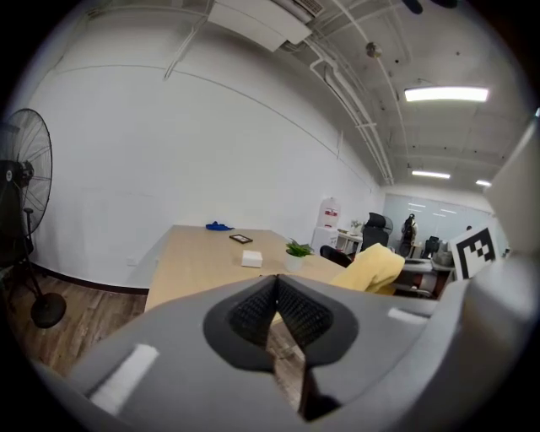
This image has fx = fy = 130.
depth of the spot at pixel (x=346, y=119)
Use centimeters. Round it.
203 cm
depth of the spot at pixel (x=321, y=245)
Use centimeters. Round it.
183 cm
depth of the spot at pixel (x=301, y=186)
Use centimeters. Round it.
164 cm
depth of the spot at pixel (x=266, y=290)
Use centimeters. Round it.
9 cm
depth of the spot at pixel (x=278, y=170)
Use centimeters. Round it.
140 cm
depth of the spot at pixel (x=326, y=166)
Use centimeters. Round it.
187 cm
